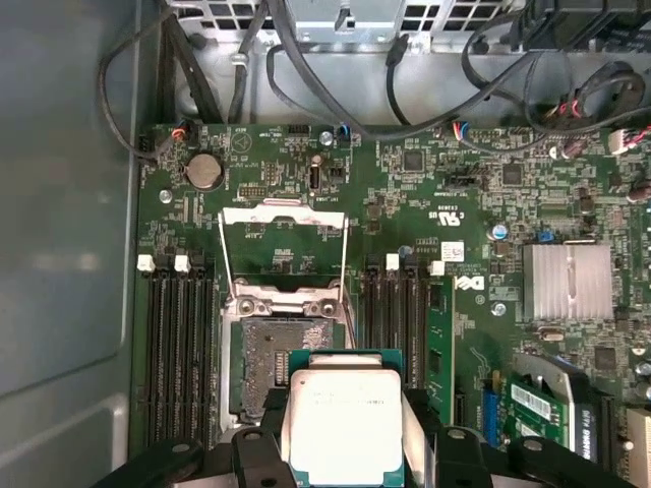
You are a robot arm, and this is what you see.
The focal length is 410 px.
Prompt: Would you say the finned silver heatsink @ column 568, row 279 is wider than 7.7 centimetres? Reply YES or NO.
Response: NO

